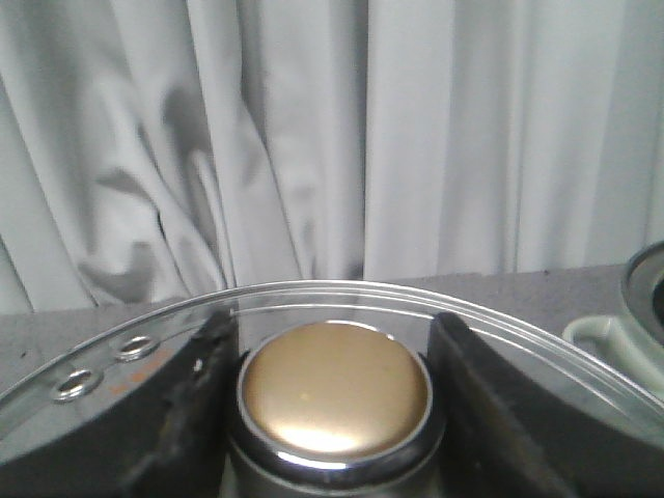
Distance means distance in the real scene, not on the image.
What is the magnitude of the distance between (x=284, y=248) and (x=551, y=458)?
529mm

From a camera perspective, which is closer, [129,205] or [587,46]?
[587,46]

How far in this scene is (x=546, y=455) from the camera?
0.07 meters

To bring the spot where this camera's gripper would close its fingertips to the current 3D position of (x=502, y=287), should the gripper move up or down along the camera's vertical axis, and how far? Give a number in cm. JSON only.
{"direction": "down", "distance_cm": 3.5}

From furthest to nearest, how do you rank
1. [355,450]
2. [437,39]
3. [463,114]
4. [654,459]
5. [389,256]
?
[389,256] > [463,114] > [437,39] > [355,450] > [654,459]

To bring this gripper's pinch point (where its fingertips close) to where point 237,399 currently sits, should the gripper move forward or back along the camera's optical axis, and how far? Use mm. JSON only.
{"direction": "back", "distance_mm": 22}

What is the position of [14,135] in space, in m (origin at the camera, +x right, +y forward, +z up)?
(-0.310, 0.502, 0.090)

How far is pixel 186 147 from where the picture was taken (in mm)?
573

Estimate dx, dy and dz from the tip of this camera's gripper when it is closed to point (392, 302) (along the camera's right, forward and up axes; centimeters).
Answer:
(2.9, 12.4, -0.2)

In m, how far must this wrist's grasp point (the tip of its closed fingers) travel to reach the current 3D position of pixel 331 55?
0.44

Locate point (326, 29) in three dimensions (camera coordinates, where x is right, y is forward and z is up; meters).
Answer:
(-0.006, 0.498, 0.192)

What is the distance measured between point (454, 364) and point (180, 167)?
517mm

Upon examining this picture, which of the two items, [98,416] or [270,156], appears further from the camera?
[270,156]

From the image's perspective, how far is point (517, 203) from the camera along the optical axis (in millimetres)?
598

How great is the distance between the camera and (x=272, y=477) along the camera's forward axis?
0.284 feet

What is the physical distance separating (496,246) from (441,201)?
99mm

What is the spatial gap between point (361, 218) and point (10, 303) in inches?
16.21

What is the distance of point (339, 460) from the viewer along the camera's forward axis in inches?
3.35

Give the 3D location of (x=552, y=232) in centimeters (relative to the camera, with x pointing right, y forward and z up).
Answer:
(25.6, 59.9, -0.6)

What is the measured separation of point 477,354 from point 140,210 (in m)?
0.54

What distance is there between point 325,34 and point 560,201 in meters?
0.32

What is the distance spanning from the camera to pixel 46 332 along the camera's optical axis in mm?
547

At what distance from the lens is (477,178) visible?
0.57 m

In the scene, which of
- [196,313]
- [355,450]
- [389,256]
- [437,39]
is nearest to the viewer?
[355,450]

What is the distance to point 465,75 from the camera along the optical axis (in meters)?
0.53

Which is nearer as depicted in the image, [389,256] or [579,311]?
[579,311]

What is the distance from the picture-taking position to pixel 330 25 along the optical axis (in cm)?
49.7
